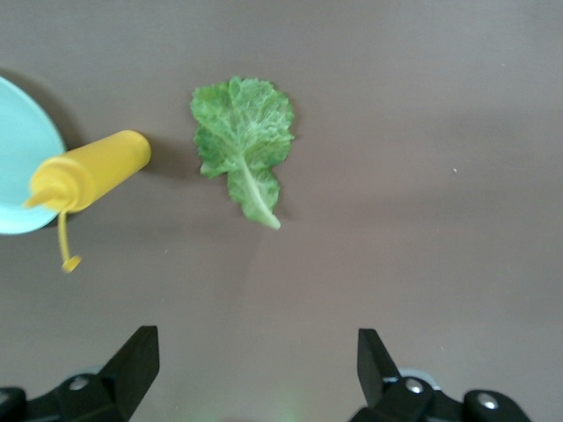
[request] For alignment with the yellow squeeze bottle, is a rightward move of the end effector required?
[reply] no
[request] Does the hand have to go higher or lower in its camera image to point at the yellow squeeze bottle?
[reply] Up, in the camera frame.
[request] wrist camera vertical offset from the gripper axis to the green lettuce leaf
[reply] You need 11.6 cm up.
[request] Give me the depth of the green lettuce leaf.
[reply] I'd say 37.5 cm.
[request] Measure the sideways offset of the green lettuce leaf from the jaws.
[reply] 3.2 cm left, approximately.
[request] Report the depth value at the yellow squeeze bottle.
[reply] 26.5 cm.
